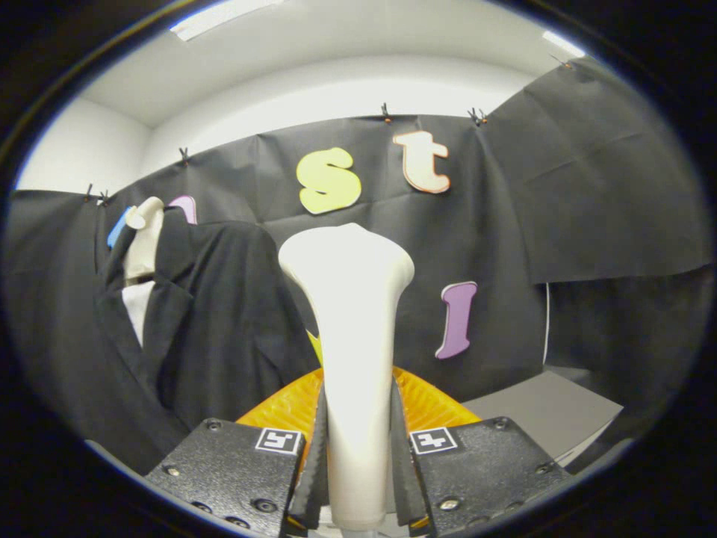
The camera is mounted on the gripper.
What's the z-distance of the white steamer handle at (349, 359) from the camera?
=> Approximately 10.9 centimeters.
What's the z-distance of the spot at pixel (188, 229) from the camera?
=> Approximately 26.3 centimeters.
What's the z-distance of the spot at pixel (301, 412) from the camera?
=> Approximately 8.5 centimeters.
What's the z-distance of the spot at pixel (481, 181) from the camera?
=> Approximately 70.8 centimeters.
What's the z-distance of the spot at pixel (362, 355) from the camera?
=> Approximately 11.0 centimeters.
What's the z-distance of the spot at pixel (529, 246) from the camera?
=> Approximately 65.5 centimeters.
